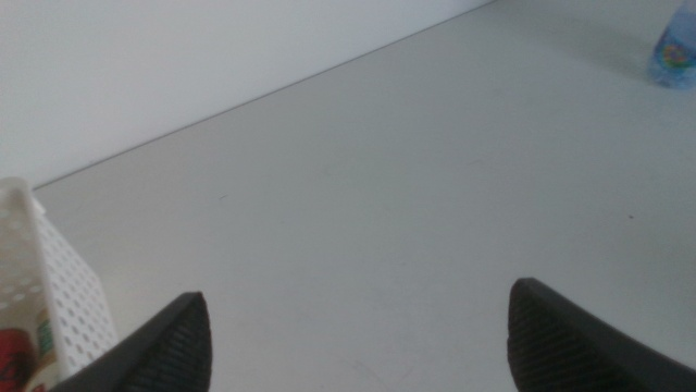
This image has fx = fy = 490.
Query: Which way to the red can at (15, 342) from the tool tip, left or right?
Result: left
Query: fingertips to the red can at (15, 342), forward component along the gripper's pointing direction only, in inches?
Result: 9.8
